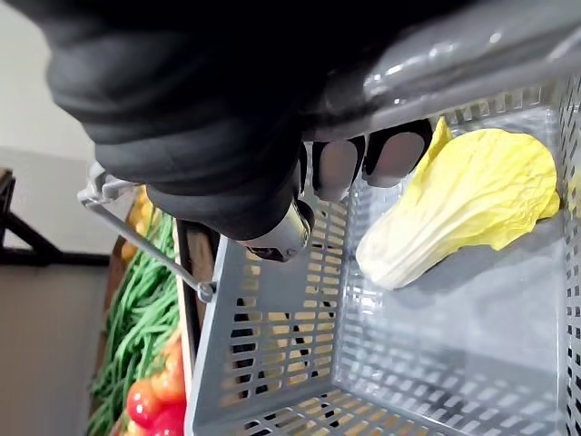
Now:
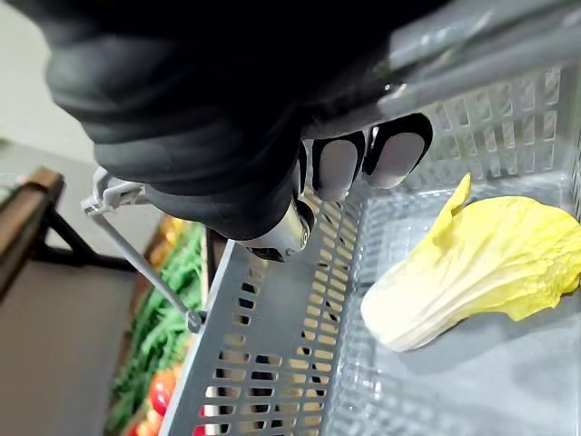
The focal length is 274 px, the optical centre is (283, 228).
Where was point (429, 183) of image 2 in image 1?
hidden
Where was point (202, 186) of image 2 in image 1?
on the gripper
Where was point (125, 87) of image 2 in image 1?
on the gripper
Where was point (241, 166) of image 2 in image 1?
on the gripper
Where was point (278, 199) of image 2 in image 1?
on the gripper
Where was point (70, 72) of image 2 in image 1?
on the gripper
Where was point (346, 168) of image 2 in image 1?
on the gripper
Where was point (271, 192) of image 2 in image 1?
on the gripper
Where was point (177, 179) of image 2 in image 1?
on the gripper
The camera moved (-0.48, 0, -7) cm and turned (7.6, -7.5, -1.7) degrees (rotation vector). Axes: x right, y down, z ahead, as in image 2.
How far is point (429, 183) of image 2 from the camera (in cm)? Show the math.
Match in image 1: hidden, so can't triangulate
Depth by eye ≈ 32.0 cm
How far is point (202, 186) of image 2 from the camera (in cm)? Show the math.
Match in image 1: it moves with the camera, so can't triangulate
Depth by eye ≈ 6.4 cm
